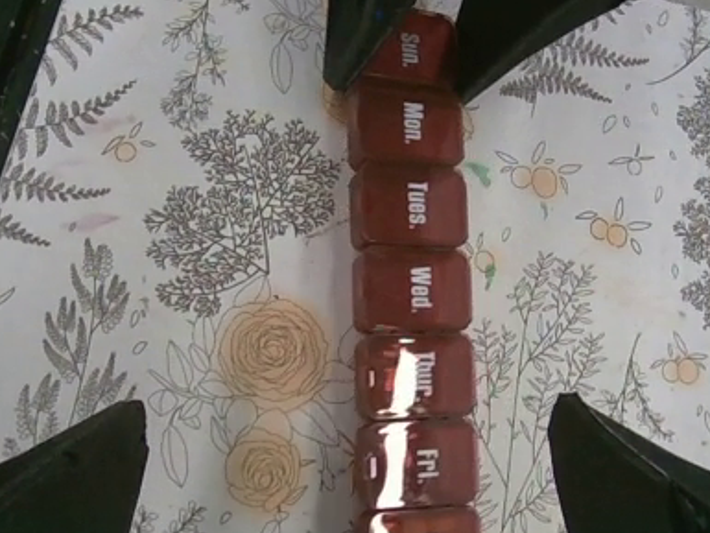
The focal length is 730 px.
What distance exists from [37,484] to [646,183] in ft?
0.886

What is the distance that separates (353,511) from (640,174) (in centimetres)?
18.2

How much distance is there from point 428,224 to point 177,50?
118mm

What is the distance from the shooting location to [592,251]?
29.0 centimetres

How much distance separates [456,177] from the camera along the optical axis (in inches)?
9.93

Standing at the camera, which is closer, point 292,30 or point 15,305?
point 15,305

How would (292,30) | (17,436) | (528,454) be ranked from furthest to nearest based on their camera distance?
(292,30) → (528,454) → (17,436)

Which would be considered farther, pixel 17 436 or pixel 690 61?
pixel 690 61

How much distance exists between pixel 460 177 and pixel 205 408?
0.389ft

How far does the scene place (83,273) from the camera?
252mm

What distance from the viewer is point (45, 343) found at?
9.60 inches

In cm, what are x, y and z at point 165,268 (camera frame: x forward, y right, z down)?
(25.8, -6.7, 0.1)

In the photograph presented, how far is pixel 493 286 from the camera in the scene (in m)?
0.279

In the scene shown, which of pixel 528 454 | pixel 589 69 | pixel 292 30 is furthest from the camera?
pixel 589 69

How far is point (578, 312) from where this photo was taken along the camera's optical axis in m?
0.282

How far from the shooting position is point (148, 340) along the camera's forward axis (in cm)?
25.0

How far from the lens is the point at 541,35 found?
0.229m

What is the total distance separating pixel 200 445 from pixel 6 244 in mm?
96

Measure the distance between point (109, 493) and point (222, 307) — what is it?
0.136m

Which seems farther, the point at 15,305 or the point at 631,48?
the point at 631,48

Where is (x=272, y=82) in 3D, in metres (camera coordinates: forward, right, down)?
(0.283, -0.032, -0.070)

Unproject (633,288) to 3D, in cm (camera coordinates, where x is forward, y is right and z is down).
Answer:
(28.9, 11.1, 0.9)

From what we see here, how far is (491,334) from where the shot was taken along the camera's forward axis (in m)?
0.274
